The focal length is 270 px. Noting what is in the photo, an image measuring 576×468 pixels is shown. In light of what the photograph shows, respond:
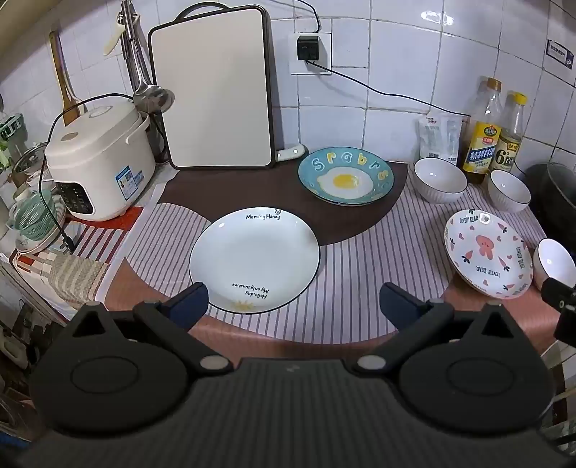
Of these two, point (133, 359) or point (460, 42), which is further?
point (460, 42)

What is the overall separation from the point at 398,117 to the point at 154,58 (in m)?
0.574

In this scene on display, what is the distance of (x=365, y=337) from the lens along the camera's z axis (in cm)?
33.3

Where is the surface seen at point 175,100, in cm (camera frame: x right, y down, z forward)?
(-26.5, -29.5, 52.3)

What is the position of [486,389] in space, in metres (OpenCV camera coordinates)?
(0.046, 0.038, 0.042)

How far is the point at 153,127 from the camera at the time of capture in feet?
1.949

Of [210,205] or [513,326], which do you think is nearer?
[513,326]

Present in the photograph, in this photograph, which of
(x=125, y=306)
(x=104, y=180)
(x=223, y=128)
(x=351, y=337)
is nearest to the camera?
(x=351, y=337)

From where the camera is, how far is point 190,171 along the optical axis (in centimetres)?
62.1

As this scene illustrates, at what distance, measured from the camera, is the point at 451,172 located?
0.497 m

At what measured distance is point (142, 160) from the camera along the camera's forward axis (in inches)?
21.47

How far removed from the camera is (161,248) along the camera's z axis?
0.460 metres

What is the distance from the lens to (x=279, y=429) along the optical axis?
41 mm

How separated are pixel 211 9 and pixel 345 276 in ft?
1.893

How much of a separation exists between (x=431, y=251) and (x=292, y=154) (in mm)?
368

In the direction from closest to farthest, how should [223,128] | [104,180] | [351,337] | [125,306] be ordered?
[351,337], [125,306], [104,180], [223,128]

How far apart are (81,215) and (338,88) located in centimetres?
64.5

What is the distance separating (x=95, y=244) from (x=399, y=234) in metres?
0.628

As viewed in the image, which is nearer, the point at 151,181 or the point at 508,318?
the point at 508,318

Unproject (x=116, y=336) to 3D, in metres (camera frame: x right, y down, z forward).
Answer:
(-0.053, 0.033, 0.064)

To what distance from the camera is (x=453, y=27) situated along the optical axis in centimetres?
35.7

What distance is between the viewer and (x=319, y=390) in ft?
0.171

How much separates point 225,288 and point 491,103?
0.657 m
